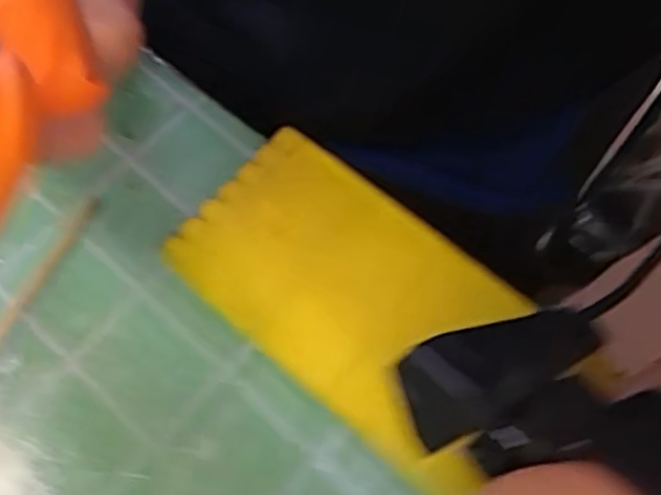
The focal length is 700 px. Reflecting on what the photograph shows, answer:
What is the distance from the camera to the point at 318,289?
0.903 feet

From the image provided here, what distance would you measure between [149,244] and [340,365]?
0.10 m

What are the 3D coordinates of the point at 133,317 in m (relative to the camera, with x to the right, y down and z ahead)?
(-0.079, 0.028, 0.275)

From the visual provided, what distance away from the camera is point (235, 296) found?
0.27 meters

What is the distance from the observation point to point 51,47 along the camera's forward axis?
0.520ft

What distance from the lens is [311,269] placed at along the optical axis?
278 millimetres

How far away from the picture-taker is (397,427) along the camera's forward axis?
9.75 inches

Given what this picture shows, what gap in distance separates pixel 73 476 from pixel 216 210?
11.4cm

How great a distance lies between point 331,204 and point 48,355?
0.13 metres

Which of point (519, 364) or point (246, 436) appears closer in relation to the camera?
point (519, 364)

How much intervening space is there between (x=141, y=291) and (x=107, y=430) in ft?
0.18

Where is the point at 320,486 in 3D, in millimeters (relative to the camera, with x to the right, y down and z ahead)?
(-4, 87, 262)

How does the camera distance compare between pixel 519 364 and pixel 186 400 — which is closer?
pixel 519 364

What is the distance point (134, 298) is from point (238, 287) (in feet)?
0.14

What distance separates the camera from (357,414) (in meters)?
0.25

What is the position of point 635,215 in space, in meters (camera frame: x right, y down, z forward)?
(0.150, -0.017, 0.367)

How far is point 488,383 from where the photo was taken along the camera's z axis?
0.685 feet

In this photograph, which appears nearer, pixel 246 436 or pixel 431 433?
pixel 431 433

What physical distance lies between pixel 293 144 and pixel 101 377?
0.12 meters

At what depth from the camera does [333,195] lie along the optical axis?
0.964ft

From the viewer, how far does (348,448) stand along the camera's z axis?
267 millimetres
